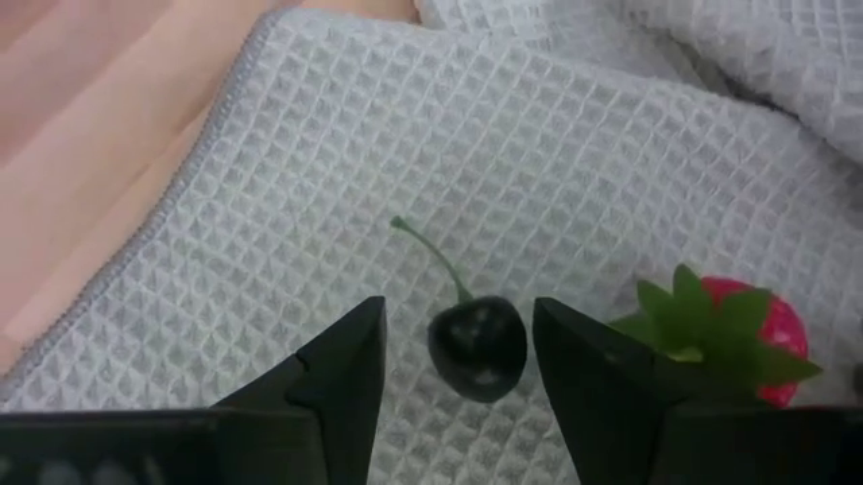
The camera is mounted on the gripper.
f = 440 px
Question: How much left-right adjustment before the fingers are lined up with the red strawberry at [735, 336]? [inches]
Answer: 2.2 inches to the right.

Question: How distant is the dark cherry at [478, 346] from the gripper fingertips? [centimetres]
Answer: Around 0.8 centimetres.

